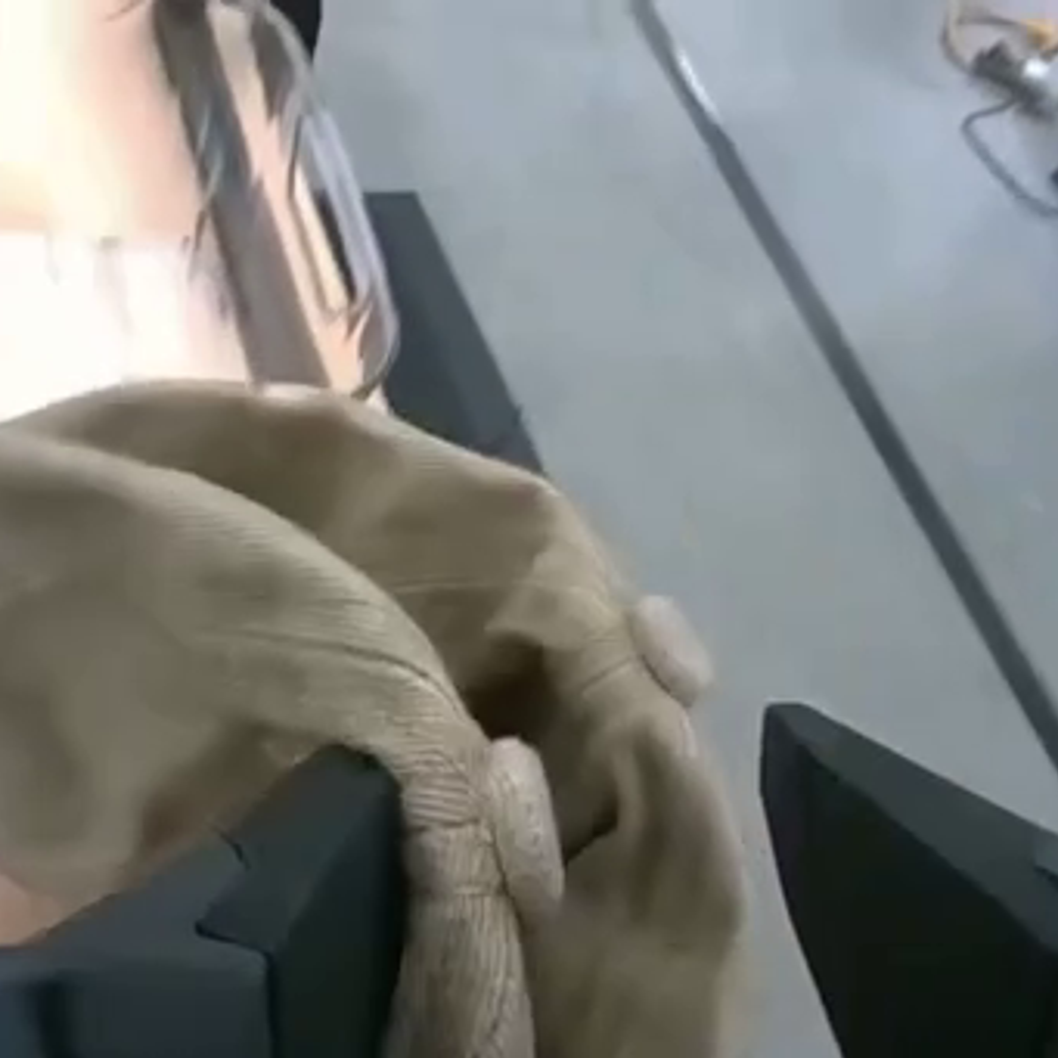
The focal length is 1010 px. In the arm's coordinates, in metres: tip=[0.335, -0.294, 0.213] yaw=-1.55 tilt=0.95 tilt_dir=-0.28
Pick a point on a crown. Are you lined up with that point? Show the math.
Crown: pixel (491, 814)
Going straight down, the gripper lands at: (595, 736)
Offset right in the picture: about -0.016 m
Offset up in the picture: about -0.014 m
Picture right, in the arm's axes = (cos(yaw), sin(yaw)) = (cos(-1.55), sin(-1.55)) = (0.021, -1.000)
Picture up, in the arm's axes = (-sin(yaw), cos(yaw)) = (1.000, 0.021)
Move = offset right * picture right + offset up * picture up = -0.016 * (0.021, -1.000) + (-0.014) * (1.000, 0.021) = (-0.014, 0.016) m
New position = tip + move = (0.335, -0.294) + (-0.014, 0.016) = (0.321, -0.278) m
Length of the move = sqrt((-0.014)^2 + 0.016^2) = 0.021 m
Lined up (within 0.02 m)? 0.021 >= 0.02, so no
